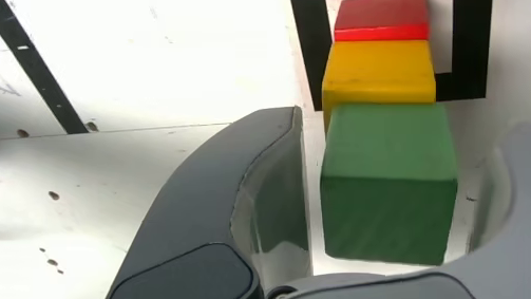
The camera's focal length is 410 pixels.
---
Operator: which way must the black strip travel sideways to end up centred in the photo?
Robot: Right
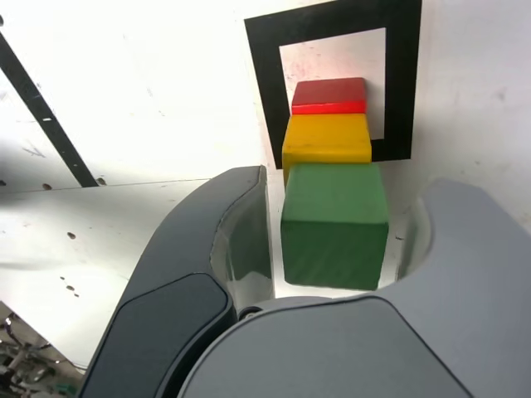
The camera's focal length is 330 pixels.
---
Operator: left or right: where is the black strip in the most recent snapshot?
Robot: Left
